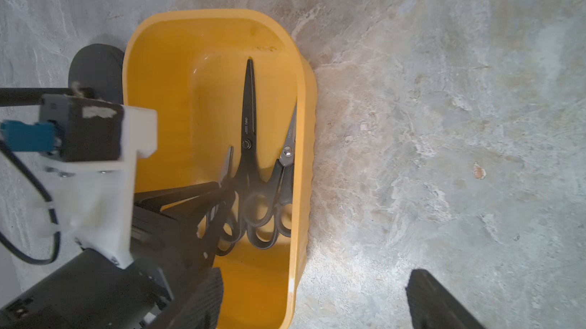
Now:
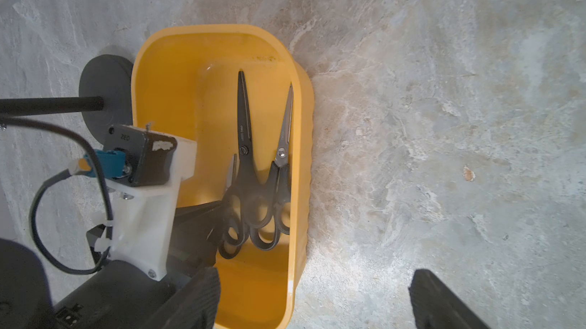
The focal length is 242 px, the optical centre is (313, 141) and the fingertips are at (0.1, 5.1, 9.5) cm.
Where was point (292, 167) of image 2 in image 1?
[295, 163]
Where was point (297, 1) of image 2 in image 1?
out of view
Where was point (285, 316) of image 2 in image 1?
[285, 318]
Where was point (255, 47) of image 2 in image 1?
[255, 35]
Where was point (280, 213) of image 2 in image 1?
[280, 213]
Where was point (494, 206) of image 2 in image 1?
[505, 206]
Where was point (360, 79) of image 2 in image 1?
[366, 71]
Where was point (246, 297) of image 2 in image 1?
[241, 297]
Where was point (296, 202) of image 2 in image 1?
[298, 199]
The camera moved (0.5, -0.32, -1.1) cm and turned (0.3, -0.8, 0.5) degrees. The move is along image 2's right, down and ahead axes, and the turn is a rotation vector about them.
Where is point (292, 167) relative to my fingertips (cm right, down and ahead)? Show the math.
In image 1: (295, 163)
Lens distortion: small
Corrected for the turn = (295, 163) rotated by (-0.3, 0.8, -0.5) degrees = (299, 164)
Disparity in x = 299 - 292 = 7 px, too small to triangulate
Depth by eye ≈ 17.6 cm
Right of the camera = (x - centre x) × depth / focal length = (292 - 313) × 17.6 / 242 = -1.5 cm
Down from the camera = (y - centre y) × depth / focal length = (167 - 141) × 17.6 / 242 = 1.9 cm
Offset = (right, down, depth) - fingertips = (-1.5, 1.9, 17.6) - (0.1, 5.1, 9.5) = (-1.6, -3.2, 8.1) cm
Between the fingers? no
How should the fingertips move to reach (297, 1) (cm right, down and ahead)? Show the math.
In image 1: out of view, so can't triangulate
Depth by eye ≈ 22.5 cm
Right of the camera ≈ -1.6 cm
Down from the camera ≈ -12.2 cm
Offset = (right, down, depth) - fingertips = (-1.6, -12.2, 22.5) - (0.1, 5.1, 9.5) = (-1.7, -17.3, 13.0) cm
Between the fingers? no
